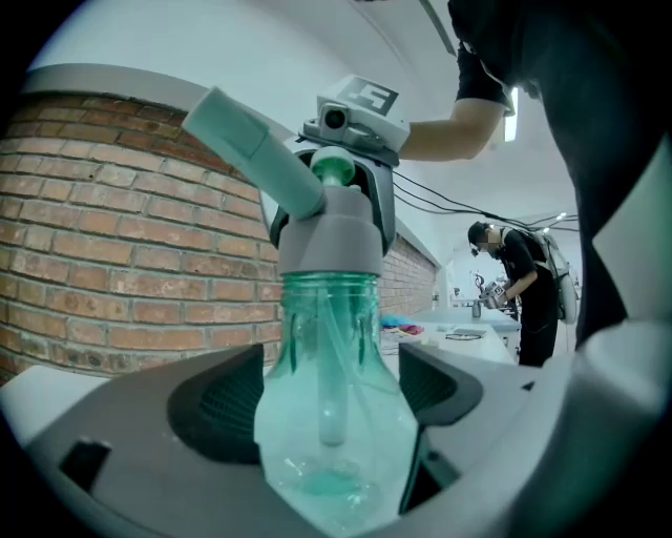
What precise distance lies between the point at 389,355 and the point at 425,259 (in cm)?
198.7

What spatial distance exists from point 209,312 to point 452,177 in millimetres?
3135

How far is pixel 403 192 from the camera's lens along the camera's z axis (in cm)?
106.5

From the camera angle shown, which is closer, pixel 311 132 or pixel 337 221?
pixel 337 221

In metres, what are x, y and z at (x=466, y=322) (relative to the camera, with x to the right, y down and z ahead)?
(0.852, 0.342, 0.829)

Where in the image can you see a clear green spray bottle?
(334, 420)

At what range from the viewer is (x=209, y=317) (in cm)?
30.6

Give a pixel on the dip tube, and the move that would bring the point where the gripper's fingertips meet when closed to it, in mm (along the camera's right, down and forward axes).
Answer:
(330,368), offset (-10, -11, -49)

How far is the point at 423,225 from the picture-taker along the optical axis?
1.45m

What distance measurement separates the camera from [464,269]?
3.56 meters

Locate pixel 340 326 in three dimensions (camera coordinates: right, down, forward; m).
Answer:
(0.002, 0.024, 0.066)

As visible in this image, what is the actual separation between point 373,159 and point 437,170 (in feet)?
9.11

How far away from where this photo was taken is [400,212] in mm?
954

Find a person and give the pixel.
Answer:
(520,283)

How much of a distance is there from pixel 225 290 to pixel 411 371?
415 millimetres

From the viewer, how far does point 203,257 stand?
0.31 meters

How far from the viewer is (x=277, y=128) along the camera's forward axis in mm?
352

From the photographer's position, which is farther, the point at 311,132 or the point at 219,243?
the point at 219,243

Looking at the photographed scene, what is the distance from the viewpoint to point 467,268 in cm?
349.6
